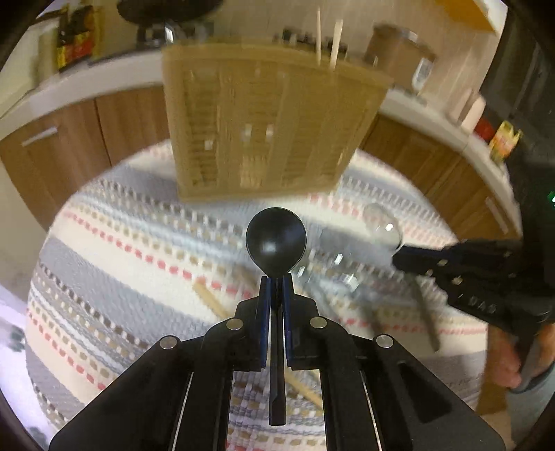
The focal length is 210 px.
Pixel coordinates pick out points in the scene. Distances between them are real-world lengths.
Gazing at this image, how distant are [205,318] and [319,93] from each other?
0.619 feet

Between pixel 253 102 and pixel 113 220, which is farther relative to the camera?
pixel 113 220

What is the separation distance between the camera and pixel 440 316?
0.587 feet

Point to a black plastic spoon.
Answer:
(276, 239)

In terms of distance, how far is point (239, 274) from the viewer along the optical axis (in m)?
0.170

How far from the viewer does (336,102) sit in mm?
144

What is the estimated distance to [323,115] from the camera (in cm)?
15.3

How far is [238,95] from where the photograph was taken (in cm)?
12.2

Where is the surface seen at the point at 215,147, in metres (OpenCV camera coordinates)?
(-0.049, -0.065, 0.155)

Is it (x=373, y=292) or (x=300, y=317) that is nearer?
(x=300, y=317)

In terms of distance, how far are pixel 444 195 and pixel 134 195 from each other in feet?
3.051

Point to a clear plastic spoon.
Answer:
(383, 221)

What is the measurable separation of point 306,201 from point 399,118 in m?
0.390

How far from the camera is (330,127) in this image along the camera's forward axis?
0.167m

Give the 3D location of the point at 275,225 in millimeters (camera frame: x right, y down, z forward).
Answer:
(-1, -3, 131)

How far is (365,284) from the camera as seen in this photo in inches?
7.34

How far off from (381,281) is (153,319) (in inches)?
8.16

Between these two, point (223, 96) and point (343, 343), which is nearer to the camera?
point (343, 343)

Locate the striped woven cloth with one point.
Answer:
(121, 250)

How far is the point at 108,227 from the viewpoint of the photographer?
0.164 meters
